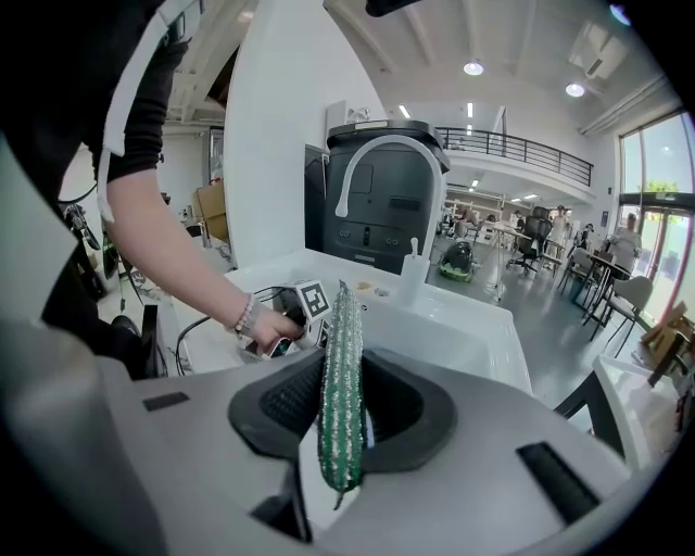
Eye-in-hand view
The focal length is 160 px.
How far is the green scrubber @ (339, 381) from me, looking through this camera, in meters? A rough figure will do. 0.08
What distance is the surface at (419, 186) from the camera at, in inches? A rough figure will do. 23
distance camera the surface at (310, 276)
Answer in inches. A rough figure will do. 20
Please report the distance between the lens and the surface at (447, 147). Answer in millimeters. 4019
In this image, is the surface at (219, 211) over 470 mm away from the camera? Yes.
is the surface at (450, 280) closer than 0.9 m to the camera No.
